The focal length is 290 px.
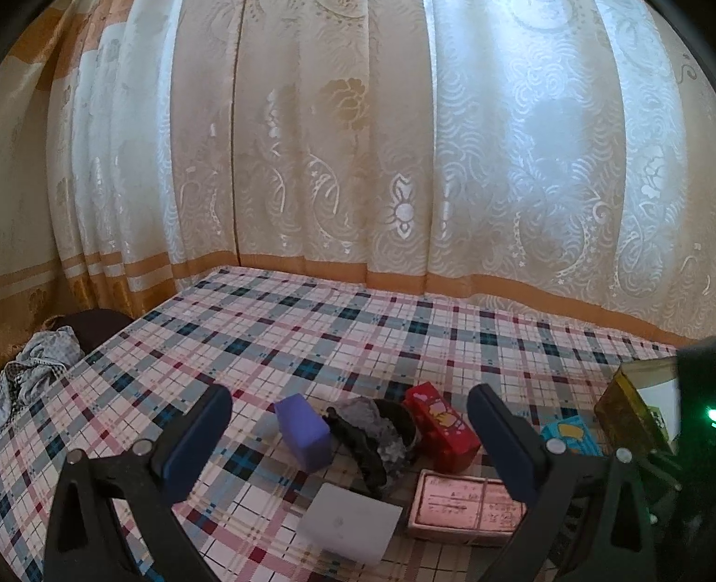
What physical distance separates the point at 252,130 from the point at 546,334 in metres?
0.494

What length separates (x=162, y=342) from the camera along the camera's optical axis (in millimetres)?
265

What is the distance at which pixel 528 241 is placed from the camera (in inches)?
13.06

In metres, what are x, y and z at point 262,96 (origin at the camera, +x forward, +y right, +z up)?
(0.321, -0.133, 0.282)

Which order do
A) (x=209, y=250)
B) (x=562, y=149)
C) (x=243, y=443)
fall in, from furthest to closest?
(x=209, y=250), (x=562, y=149), (x=243, y=443)

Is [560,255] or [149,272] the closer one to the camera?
[560,255]

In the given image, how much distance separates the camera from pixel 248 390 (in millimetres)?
219

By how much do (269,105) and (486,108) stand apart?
28.7 centimetres

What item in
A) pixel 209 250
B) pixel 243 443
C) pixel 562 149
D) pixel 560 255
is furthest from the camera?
pixel 209 250

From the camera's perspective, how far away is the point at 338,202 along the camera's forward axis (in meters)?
0.376

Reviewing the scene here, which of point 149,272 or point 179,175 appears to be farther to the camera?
point 149,272

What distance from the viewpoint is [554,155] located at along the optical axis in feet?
0.874

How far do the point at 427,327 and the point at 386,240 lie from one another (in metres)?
0.127

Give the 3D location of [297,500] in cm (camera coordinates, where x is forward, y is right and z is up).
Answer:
(13.5, -3.6, -12.7)

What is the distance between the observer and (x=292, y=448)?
6.28 inches

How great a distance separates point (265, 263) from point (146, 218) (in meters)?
0.294

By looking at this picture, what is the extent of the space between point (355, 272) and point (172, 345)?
267 mm

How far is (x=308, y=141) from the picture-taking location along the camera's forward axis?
1.118 feet

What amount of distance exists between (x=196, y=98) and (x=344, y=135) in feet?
0.849

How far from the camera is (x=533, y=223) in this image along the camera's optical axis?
0.319 metres

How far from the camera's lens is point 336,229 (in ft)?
1.297

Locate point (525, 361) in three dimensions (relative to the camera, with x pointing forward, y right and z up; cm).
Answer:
(26.1, 18.2, -7.3)

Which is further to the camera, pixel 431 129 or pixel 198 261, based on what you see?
pixel 198 261
